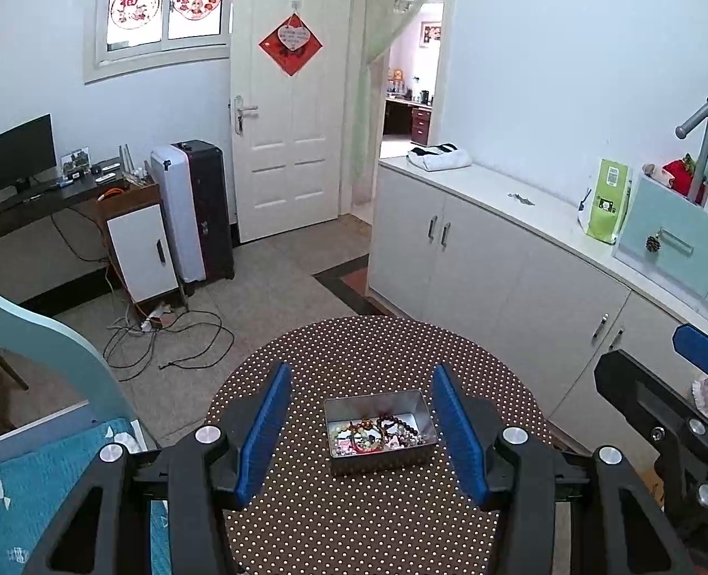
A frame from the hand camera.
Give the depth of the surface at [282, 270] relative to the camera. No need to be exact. 2.1 m
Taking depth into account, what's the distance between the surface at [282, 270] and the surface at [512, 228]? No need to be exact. 1.4 m
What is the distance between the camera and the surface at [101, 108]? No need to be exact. 1.3 m
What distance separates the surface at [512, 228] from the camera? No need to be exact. 1.1 m
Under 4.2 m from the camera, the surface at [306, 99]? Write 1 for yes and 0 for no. 1
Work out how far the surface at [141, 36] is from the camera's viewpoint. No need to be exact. 1.3 m
